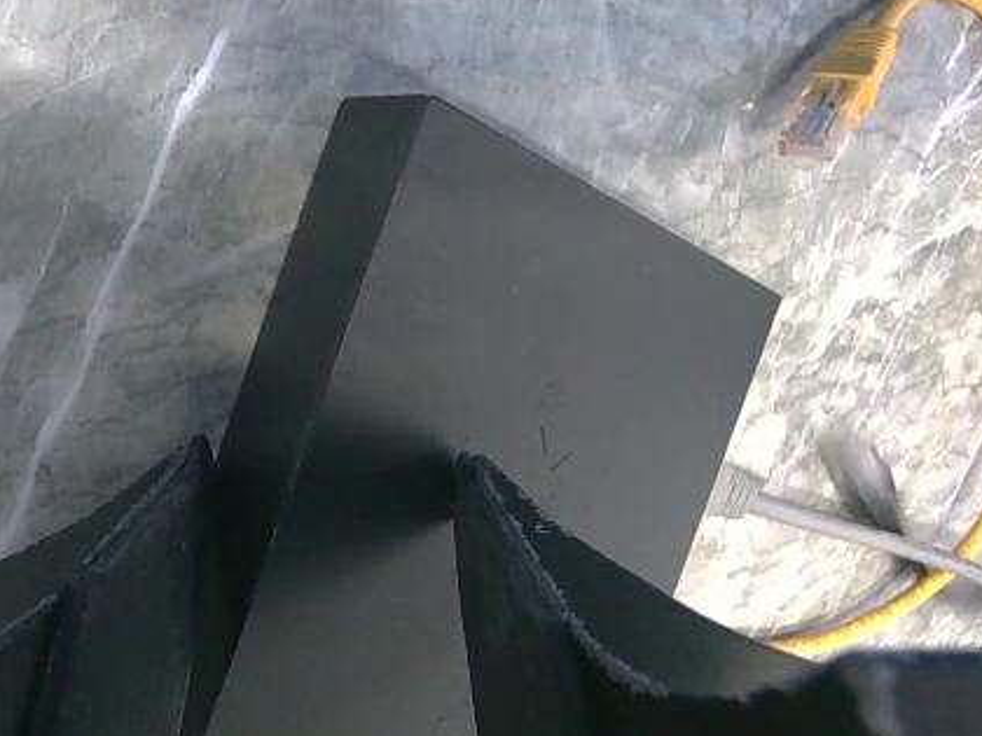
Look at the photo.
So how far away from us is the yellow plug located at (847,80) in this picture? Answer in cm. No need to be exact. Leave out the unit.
19
